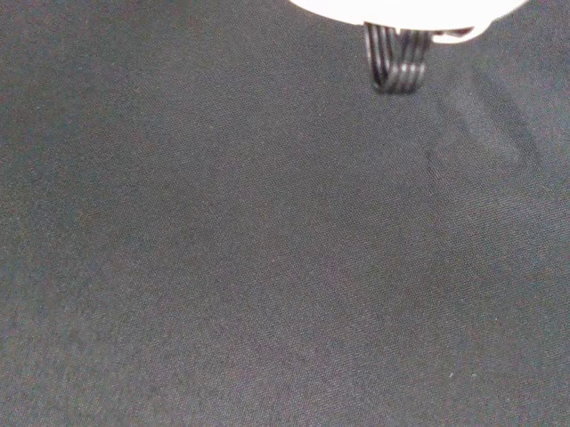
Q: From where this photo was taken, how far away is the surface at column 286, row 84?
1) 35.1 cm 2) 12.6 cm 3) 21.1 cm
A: 3) 21.1 cm
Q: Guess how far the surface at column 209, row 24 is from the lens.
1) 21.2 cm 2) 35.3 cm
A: 1) 21.2 cm
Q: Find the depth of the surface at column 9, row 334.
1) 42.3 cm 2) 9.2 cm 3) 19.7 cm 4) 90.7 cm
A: 3) 19.7 cm
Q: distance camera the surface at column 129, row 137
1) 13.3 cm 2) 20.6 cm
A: 2) 20.6 cm
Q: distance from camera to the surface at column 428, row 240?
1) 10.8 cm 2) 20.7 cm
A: 2) 20.7 cm
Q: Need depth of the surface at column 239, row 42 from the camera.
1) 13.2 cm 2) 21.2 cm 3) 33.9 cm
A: 2) 21.2 cm
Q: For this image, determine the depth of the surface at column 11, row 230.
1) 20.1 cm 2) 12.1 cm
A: 1) 20.1 cm
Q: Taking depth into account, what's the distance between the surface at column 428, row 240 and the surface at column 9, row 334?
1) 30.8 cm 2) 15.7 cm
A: 2) 15.7 cm
